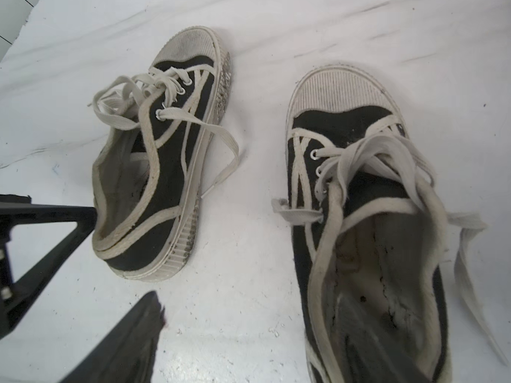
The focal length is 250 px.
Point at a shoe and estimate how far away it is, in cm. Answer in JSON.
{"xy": [162, 108], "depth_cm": 23.6}
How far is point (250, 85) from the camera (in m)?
0.274
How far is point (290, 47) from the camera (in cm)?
27.5
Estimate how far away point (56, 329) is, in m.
0.250
